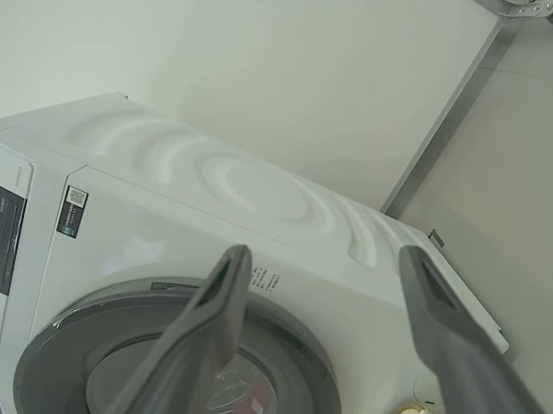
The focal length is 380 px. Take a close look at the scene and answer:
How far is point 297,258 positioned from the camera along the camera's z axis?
50.8cm

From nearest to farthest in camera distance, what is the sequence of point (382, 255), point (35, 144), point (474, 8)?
point (35, 144)
point (382, 255)
point (474, 8)

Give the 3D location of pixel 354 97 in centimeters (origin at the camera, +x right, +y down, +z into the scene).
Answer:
(20.2, -27.9, 99.7)

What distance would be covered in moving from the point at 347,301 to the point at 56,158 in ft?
1.322

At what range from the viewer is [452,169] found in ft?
3.231

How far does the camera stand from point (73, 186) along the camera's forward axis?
0.459 m

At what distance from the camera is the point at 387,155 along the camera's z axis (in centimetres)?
104.8

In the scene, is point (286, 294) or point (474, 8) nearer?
point (286, 294)

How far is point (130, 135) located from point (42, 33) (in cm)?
53.3

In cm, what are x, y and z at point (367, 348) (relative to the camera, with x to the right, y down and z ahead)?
(13.4, 20.9, 53.4)

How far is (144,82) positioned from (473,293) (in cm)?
89.9

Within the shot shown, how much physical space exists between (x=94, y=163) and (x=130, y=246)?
117mm

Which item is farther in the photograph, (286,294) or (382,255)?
(382,255)

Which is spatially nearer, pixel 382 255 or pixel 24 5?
pixel 382 255

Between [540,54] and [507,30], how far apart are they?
0.230 meters

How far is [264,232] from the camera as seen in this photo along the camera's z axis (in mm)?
541

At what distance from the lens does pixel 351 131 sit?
1.028 meters

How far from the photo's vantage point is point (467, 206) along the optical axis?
2.797 ft

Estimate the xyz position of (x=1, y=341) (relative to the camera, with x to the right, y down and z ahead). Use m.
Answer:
(-0.379, 0.187, 0.530)

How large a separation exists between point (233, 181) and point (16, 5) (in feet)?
2.375

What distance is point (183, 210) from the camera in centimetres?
49.8

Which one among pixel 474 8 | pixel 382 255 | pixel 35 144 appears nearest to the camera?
pixel 35 144

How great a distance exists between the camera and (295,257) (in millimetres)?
510
